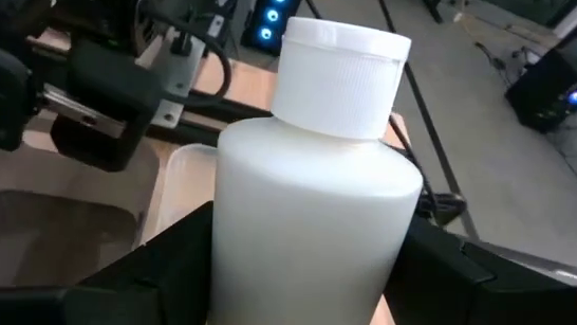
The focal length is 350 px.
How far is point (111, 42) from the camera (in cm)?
27.8
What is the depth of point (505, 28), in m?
3.945
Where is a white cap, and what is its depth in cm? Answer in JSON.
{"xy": [343, 59], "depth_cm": 7.1}
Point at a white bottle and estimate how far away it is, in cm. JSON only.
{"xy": [317, 187], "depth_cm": 6.8}
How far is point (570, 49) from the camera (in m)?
2.605
